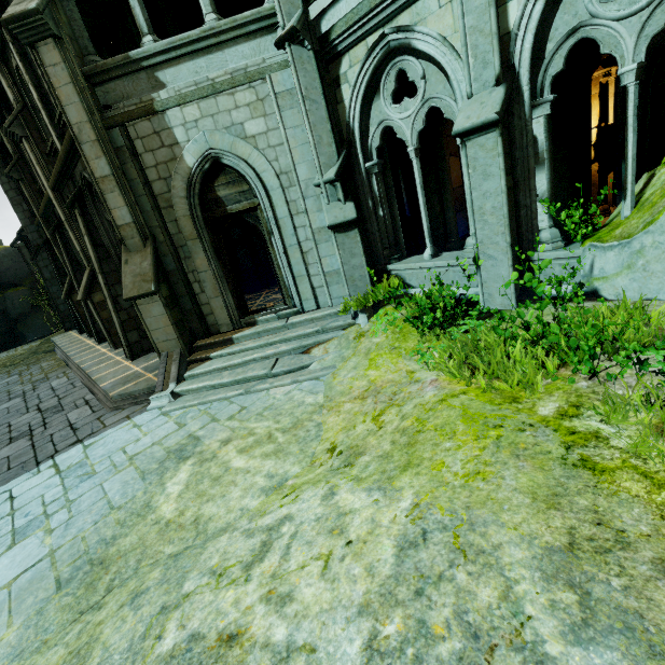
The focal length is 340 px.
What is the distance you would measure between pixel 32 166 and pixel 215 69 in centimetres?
971

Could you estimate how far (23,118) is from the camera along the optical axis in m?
10.1

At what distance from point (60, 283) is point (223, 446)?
16750mm

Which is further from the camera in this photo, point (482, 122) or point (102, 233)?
point (102, 233)

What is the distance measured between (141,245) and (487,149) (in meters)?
7.16

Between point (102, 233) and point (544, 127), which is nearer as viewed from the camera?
point (544, 127)

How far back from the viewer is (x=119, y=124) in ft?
23.8

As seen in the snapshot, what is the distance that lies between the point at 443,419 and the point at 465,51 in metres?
5.18

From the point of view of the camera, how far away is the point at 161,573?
3.38 m

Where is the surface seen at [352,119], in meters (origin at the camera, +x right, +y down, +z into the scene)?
(0.41, -4.33, 7.00)

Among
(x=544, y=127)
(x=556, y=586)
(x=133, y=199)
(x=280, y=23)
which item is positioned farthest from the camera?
(x=133, y=199)

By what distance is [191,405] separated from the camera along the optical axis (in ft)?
22.9

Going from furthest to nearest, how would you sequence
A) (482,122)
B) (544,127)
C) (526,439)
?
1. (544,127)
2. (482,122)
3. (526,439)

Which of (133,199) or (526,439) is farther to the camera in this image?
(133,199)

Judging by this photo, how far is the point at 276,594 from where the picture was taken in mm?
2447

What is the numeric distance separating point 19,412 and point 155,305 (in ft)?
18.7

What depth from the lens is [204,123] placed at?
7.26 m

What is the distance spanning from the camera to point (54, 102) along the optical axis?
8.27 m

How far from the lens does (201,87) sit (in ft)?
23.1

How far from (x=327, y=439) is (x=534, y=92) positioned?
19.1 feet

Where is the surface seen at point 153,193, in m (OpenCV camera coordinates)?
(-4.04, -3.14, 7.78)

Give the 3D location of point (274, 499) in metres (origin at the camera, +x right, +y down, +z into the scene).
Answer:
(-0.67, 1.92, 3.97)

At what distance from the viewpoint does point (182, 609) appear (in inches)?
107
